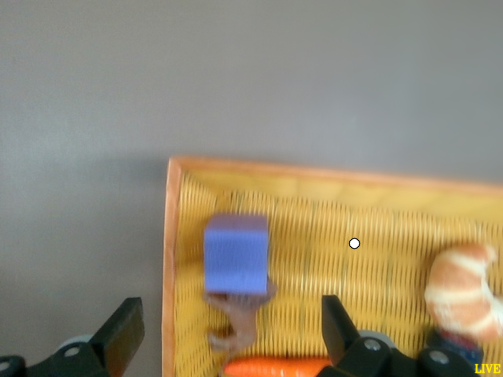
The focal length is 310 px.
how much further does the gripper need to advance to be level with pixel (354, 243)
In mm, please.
172
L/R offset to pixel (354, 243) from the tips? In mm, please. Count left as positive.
-125
